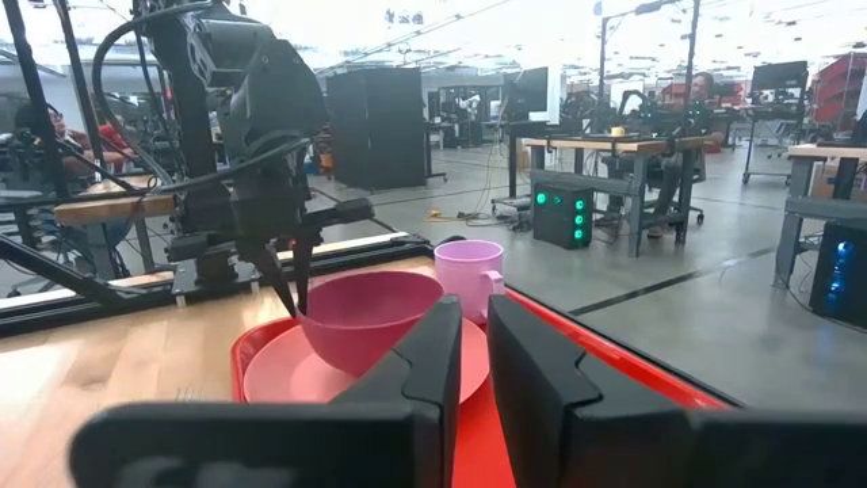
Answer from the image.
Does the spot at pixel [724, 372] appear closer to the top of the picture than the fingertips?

No

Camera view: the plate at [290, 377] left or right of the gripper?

Left

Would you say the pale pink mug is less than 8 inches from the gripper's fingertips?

No

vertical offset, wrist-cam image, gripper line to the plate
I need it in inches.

9.2 inches down

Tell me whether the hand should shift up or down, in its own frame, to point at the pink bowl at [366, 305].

Down

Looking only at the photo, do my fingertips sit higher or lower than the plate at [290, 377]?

Higher

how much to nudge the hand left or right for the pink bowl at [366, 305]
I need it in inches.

3.5 inches to the left

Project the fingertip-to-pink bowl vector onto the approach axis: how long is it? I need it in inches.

Roughly 13.8 inches

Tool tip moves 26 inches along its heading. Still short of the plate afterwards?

No

